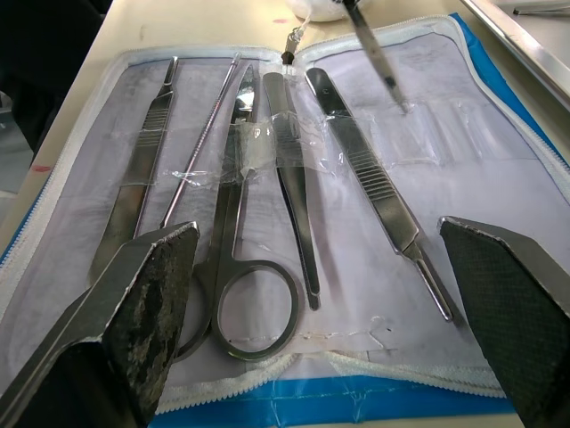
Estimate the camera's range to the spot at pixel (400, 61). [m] about 0.149m
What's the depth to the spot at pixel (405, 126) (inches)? about 5.0in
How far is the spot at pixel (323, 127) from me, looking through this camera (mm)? about 127mm
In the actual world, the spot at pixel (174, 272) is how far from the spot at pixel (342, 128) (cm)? about 7.7cm
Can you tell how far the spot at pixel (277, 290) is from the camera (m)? about 0.092m
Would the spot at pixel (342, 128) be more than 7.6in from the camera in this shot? no
